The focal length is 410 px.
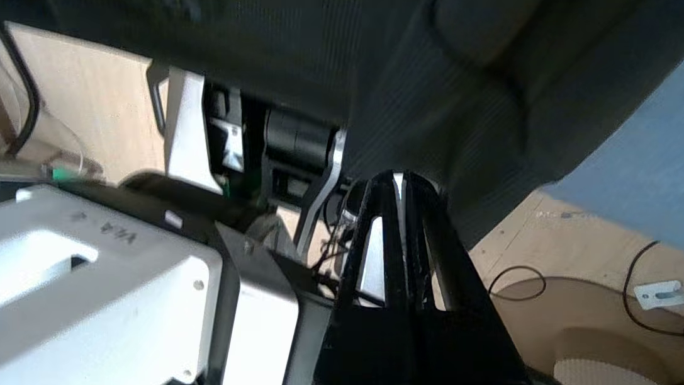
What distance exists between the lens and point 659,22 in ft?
0.335

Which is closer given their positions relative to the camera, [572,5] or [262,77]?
[572,5]

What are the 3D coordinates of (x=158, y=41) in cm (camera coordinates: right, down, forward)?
(-9.9, -8.1, 22.3)

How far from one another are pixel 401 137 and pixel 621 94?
6.6 centimetres

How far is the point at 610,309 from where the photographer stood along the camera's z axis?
893 mm

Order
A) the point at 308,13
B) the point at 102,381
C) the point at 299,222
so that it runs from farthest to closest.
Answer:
1. the point at 299,222
2. the point at 102,381
3. the point at 308,13

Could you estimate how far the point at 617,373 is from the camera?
86.4 cm

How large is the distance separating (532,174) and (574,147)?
0.054 feet

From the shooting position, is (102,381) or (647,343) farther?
(647,343)

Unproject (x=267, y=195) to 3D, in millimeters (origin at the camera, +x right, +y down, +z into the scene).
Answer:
(-140, 6, 771)

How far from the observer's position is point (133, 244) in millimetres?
331

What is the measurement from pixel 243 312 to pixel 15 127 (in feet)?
5.044

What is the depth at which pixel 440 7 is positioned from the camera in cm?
11.7

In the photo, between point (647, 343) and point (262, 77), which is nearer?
point (262, 77)

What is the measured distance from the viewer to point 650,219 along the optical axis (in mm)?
205

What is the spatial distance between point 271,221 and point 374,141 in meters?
0.352

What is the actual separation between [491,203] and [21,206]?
37.8 cm

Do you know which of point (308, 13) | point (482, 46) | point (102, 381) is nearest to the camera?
point (482, 46)

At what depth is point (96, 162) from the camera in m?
1.357

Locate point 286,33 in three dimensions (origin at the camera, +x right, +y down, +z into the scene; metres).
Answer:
(-0.025, -0.072, 0.185)

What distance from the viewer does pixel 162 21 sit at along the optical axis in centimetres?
21.0

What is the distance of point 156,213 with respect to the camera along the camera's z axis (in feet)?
1.235

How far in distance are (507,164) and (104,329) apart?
26.4cm
